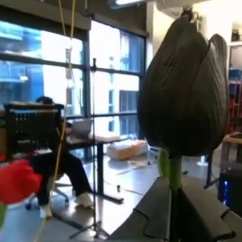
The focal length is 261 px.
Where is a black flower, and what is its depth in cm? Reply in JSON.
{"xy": [184, 84], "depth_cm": 8.7}
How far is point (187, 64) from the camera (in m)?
0.09
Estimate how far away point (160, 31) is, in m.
5.59
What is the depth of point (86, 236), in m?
2.36
